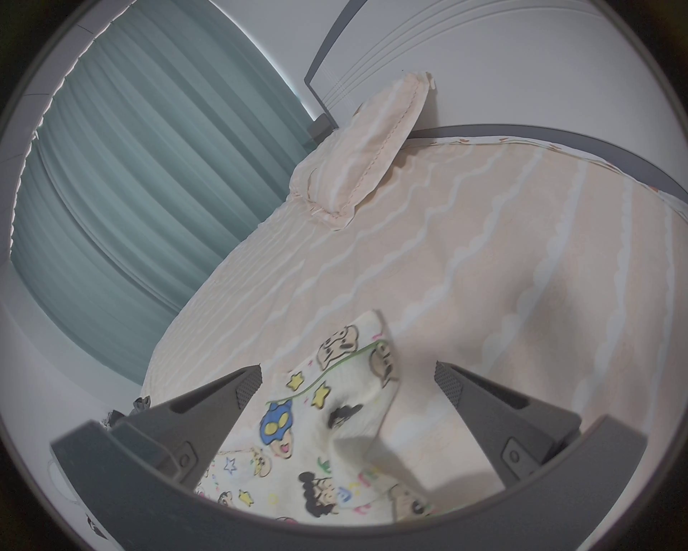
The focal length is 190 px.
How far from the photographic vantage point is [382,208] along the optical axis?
0.310 metres

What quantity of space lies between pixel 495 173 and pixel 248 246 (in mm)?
832

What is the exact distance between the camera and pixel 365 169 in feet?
1.175

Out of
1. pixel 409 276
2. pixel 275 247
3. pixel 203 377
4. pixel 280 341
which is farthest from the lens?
pixel 275 247

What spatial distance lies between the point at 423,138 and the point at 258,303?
598 millimetres

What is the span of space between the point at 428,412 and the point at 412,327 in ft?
0.237

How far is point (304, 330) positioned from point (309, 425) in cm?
11.8

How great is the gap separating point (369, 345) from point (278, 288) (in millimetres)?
239

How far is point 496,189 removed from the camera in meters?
0.187

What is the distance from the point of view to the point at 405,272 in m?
0.201

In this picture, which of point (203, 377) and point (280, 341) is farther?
point (203, 377)

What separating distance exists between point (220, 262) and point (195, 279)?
0.258 m

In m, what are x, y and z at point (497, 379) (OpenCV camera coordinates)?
(0.106, 0.071, 0.094)

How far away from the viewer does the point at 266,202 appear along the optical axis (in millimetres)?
1170

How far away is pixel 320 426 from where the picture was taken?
12.2cm

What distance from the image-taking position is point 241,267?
1.977 feet

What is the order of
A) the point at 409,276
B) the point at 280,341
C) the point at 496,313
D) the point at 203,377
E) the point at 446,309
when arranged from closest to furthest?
the point at 496,313 < the point at 446,309 < the point at 409,276 < the point at 280,341 < the point at 203,377

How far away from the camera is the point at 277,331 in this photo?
0.853 feet

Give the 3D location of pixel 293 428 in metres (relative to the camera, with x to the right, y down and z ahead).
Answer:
(-0.044, 0.133, 0.131)

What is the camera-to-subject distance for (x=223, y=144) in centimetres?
87.3

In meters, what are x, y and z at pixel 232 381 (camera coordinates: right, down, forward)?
(-0.047, 0.045, 0.065)

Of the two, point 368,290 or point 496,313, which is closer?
point 496,313

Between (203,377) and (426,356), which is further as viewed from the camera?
(203,377)
